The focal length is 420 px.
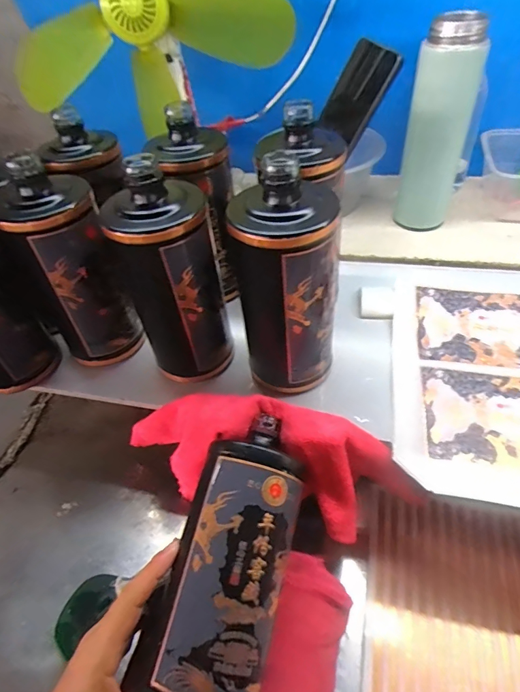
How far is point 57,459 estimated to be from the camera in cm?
49.9

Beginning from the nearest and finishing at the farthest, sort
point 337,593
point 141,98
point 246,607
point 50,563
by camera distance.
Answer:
point 246,607 → point 337,593 → point 50,563 → point 141,98

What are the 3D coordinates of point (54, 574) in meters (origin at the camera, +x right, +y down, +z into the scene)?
(-0.195, 0.217, 0.395)

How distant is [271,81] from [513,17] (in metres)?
0.287

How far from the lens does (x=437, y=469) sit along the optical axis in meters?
0.321

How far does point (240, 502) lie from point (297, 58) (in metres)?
0.541

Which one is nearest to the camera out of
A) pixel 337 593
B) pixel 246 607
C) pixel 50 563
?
pixel 246 607

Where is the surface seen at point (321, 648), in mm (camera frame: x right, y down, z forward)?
(46, 226, 311)

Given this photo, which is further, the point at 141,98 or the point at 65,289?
the point at 141,98

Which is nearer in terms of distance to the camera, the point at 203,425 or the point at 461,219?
the point at 203,425

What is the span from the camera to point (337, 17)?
0.496m

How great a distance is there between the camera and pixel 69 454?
0.504 m

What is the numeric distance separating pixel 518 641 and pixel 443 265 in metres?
0.366

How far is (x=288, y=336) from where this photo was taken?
1.077ft

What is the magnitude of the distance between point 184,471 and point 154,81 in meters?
0.427

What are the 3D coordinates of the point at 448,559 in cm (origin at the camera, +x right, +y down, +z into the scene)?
(17.5, 19.8, 38.6)

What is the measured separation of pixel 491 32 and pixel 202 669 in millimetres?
678

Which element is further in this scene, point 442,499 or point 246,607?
point 442,499

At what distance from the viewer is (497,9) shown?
1.552 ft

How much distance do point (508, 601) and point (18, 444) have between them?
547mm

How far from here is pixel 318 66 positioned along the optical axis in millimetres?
528

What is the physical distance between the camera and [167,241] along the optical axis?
0.974 ft

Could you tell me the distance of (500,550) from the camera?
0.386 metres
